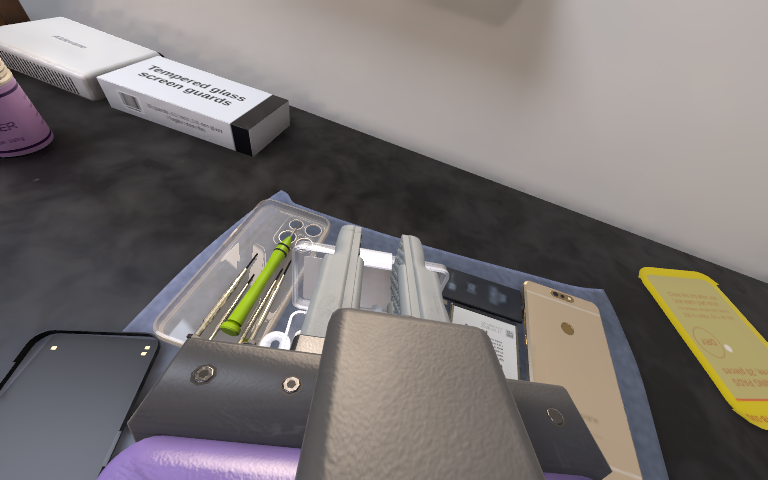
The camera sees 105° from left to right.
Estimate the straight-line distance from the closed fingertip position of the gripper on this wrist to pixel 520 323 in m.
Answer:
0.184

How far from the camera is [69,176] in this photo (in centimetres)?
28.3

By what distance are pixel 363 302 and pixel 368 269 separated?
35 millimetres

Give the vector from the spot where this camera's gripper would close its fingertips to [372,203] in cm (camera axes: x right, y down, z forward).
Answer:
(-1.0, -4.9, 18.4)

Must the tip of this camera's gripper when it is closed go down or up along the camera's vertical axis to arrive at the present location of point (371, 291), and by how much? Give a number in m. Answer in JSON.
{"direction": "down", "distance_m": 0.028}

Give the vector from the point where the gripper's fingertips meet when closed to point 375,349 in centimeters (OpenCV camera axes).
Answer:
(0.2, 1.1, -11.0)

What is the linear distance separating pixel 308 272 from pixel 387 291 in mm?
53

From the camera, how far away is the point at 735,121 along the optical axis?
0.307 meters

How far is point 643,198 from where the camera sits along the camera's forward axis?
389 mm

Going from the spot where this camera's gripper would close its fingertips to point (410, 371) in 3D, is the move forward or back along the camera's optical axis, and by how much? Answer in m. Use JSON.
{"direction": "back", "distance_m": 0.112}

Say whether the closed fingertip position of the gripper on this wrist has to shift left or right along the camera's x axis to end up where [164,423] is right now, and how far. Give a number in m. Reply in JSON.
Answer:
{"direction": "left", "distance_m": 0.035}

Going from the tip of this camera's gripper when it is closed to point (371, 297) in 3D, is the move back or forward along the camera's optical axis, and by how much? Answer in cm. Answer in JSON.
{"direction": "forward", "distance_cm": 4.2}

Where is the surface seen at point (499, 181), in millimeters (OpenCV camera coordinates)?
(173, -87, 440)

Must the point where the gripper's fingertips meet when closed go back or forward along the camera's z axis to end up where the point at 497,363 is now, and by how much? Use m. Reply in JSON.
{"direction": "back", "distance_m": 0.107}

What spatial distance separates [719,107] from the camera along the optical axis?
30.4cm

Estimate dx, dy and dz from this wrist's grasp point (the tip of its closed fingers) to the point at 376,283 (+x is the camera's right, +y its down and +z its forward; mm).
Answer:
(-1, 21, 32)

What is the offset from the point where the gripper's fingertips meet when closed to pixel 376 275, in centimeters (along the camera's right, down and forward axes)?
(-0.1, 1.6, 2.7)

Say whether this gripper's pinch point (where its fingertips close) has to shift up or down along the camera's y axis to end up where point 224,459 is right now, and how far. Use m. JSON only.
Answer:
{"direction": "down", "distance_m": 0.030}

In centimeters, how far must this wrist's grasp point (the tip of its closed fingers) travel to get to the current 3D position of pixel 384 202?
19.6

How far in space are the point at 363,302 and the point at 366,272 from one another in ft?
0.104
